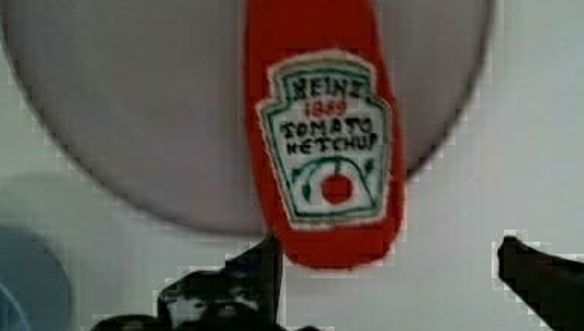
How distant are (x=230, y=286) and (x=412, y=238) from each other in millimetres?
147

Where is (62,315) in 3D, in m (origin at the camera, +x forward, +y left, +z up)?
(0.240, 0.116, -0.076)

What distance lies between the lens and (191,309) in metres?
0.11

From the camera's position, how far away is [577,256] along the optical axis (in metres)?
0.24

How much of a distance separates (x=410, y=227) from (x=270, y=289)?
13.5 cm

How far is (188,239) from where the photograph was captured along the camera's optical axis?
244 millimetres

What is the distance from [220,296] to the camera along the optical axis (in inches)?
4.31

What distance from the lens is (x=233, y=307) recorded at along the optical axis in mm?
101

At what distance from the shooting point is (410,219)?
243mm

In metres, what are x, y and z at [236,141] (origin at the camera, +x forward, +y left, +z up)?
(0.248, 0.029, 0.013)

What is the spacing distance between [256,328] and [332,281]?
14.9 centimetres

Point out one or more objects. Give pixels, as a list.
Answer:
- plate (123, 102)

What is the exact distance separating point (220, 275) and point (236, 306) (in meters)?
0.02

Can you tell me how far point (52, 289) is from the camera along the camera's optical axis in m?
0.24

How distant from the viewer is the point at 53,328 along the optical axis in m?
0.23
